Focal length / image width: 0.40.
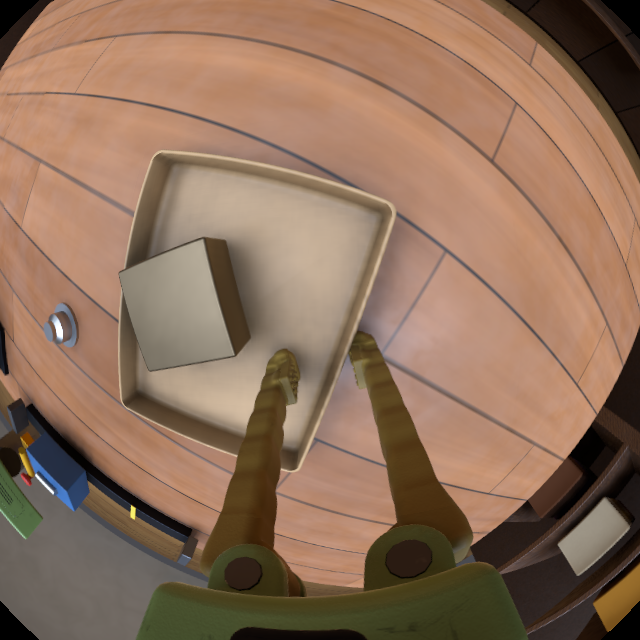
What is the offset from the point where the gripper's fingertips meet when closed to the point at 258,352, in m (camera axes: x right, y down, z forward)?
(-0.045, -0.003, 0.004)

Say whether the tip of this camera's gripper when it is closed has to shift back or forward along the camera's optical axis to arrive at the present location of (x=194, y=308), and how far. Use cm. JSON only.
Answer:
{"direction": "back", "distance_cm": 4.0}

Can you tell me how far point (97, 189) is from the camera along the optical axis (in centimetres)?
14.6

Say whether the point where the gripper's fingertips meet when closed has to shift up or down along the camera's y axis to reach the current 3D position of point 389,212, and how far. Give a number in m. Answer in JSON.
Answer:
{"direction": "up", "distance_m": 0.087}

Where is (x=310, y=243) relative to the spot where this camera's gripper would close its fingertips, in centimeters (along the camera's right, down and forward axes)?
(-0.8, -7.4, -1.4)

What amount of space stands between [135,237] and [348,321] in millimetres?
155

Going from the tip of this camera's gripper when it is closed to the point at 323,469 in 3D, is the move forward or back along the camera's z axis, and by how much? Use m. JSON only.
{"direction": "forward", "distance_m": 0.038}

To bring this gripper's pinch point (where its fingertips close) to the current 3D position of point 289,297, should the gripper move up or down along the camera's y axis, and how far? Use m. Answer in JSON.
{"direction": "up", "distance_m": 0.041}

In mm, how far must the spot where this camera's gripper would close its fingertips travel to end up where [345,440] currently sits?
83

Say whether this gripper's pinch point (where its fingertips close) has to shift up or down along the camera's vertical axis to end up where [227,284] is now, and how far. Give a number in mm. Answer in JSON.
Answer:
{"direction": "up", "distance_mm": 47}

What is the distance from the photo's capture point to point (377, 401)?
9.5cm

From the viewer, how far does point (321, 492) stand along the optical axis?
0.218 metres

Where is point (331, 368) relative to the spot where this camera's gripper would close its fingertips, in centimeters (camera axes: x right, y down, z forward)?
(0.6, 0.7, -0.1)

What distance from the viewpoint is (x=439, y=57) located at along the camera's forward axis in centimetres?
11.7

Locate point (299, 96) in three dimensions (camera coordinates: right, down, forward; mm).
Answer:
(-15, -160, 134)

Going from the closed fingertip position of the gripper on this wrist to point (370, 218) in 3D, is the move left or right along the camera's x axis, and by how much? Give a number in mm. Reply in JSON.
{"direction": "right", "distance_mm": 30}

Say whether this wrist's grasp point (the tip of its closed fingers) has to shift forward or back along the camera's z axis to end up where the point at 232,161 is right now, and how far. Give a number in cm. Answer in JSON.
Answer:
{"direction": "back", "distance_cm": 5.0}

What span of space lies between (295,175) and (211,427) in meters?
0.196

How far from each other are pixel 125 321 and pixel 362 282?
0.171 m

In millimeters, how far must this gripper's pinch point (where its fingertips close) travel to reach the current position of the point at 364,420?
69
